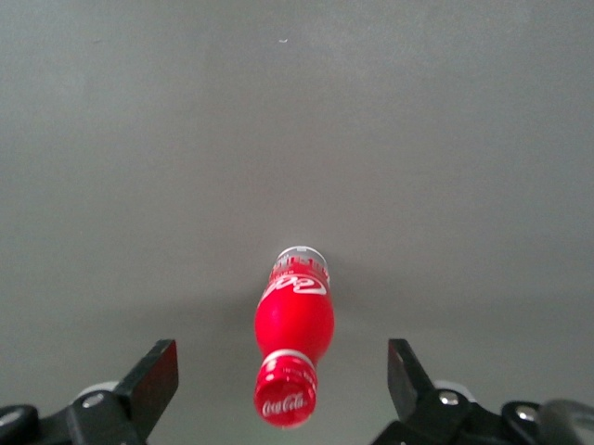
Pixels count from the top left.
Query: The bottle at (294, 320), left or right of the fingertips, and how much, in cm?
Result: right 0.6cm
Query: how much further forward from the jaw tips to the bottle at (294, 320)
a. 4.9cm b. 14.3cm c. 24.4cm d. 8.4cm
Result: a.
